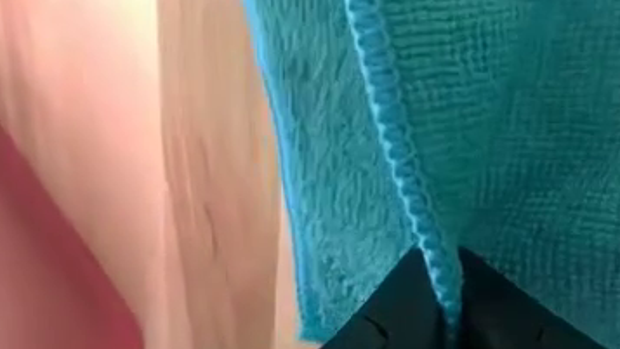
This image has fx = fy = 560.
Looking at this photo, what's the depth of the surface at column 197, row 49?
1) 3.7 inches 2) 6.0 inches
2
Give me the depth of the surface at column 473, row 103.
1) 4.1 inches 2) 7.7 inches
1
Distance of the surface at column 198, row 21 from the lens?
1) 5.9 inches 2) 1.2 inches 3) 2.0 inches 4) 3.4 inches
1
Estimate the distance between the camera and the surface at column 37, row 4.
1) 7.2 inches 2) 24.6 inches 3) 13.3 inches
1
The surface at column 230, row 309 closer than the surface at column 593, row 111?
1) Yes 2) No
2
